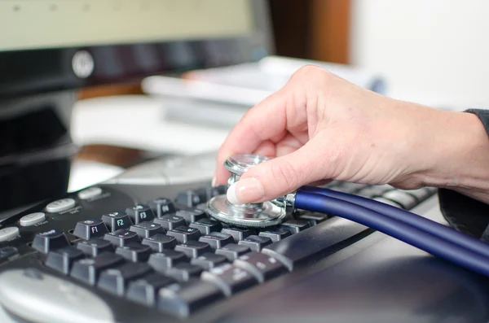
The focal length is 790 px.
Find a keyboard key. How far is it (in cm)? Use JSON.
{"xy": [316, 242], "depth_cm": 43.6}
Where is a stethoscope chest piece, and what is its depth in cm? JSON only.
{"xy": [244, 210], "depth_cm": 46.7}
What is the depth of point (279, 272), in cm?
40.3
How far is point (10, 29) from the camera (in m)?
0.54
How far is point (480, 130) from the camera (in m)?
0.50
